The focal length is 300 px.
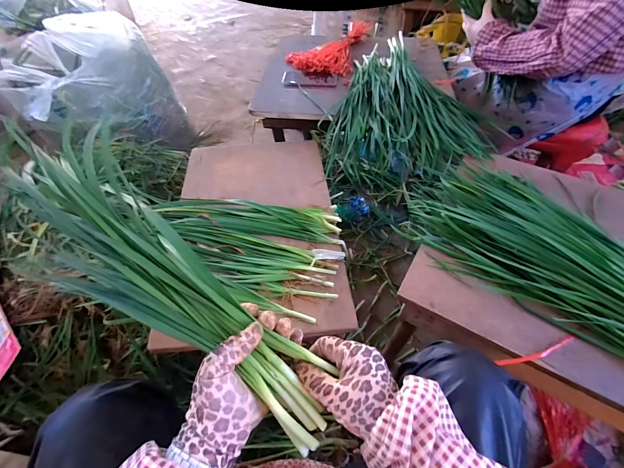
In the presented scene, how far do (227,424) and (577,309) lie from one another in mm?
505

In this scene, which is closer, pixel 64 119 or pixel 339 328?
pixel 339 328

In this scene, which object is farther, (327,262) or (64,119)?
(64,119)

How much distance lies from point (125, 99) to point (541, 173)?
1.32 metres

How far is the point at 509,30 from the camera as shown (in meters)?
0.81

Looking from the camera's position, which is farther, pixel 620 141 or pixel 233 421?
pixel 620 141

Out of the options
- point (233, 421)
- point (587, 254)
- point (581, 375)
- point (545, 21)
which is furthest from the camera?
point (545, 21)

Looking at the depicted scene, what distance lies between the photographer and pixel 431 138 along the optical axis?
2.358 feet

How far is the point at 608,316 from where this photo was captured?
0.42 m

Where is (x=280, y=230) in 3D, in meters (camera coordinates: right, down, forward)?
(-0.066, -0.007, 0.612)

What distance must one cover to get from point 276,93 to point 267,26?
1906mm

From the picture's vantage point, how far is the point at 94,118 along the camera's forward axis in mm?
1026

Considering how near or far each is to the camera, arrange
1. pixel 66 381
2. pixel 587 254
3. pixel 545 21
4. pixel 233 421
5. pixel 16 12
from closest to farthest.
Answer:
1. pixel 233 421
2. pixel 587 254
3. pixel 66 381
4. pixel 545 21
5. pixel 16 12

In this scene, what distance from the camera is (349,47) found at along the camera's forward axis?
3.340ft

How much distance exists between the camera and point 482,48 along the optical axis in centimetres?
85.4

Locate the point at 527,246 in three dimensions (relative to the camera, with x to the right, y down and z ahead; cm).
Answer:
(35.7, 2.1, 49.3)

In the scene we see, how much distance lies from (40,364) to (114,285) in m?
0.52

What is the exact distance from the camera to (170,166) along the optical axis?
1.03 metres

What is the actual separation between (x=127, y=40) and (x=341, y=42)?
771 millimetres

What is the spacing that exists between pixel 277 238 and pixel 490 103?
84.8 centimetres

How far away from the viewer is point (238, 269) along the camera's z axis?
1.833 feet

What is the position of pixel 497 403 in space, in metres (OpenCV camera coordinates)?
(0.223, 0.204, 0.358)

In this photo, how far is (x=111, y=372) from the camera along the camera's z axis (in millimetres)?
685
